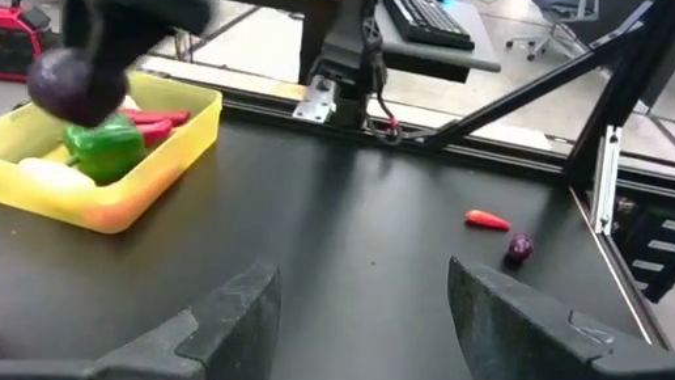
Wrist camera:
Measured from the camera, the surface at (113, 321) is 35.2 cm away.
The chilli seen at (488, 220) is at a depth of 52.8 cm.
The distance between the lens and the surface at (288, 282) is 41.4 cm.
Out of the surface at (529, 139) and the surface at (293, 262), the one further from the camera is the surface at (529, 139).
